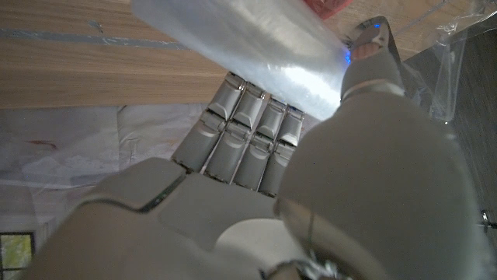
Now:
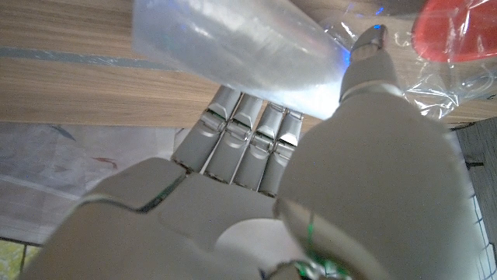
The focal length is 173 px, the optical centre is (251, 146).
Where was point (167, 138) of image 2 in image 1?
[109, 116]
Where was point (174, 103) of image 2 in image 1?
[110, 78]
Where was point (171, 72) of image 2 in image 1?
[100, 46]
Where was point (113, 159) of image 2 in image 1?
[51, 140]
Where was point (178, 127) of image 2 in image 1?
[119, 104]
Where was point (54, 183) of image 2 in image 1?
out of view
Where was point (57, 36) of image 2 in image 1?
out of view
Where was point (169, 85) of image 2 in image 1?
[101, 58]
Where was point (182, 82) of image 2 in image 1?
[114, 55]
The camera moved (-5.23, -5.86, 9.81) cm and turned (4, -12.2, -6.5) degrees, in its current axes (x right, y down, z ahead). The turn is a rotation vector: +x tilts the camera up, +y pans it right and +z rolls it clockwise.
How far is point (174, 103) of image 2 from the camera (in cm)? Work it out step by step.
Match in image 1: (110, 78)
Lens distortion: small, but non-square pixels can throw off triangulation
Depth by eye ≈ 33.4 cm
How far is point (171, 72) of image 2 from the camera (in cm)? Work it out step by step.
Match in image 1: (100, 46)
Lens distortion: small, but non-square pixels can throw off triangulation
Depth by eye ≈ 24.3 cm
